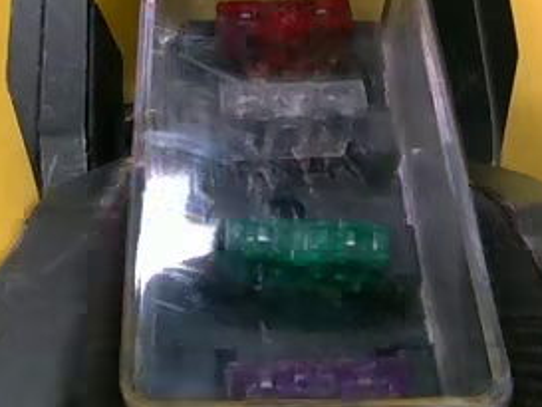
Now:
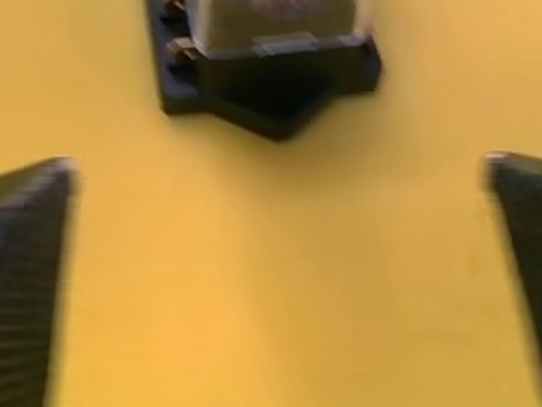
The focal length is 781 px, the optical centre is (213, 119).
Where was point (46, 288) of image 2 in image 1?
on the gripper
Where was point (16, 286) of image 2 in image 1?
on the gripper
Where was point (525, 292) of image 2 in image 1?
on the gripper
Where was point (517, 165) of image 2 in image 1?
on the gripper
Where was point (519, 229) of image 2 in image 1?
on the gripper
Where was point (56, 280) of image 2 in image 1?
on the gripper
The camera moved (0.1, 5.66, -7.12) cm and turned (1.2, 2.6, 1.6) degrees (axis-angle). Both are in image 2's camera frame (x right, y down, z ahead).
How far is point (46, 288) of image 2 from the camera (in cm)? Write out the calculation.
In image 1: it moves with the camera, so can't triangulate
Depth: about 8.7 cm
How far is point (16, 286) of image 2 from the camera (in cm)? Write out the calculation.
In image 1: it moves with the camera, so can't triangulate
Depth: about 7.5 cm
